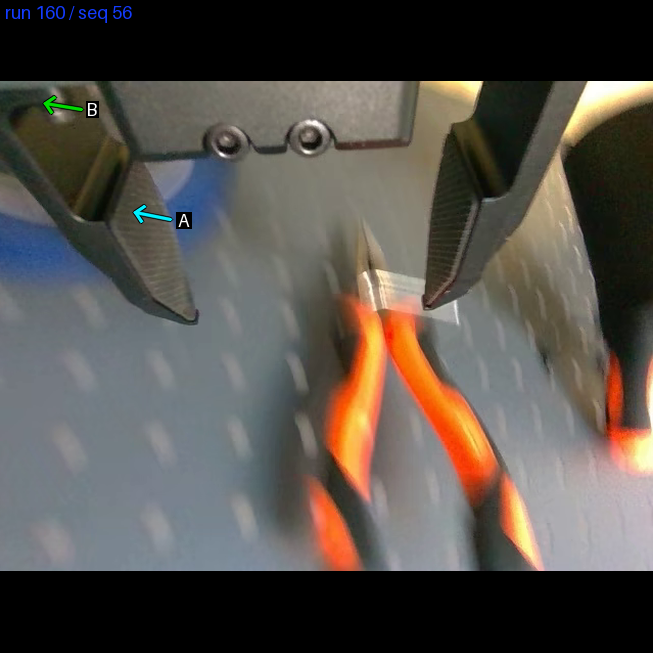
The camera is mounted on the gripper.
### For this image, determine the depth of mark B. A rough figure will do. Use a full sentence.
The camera depth at mark B is 7 cm.

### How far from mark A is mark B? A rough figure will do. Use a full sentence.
The 3D distance between mark B and mark A comes to 3 cm.

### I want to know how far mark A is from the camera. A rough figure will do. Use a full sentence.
From the viewpoint of this photo, mark A is 9 cm away.

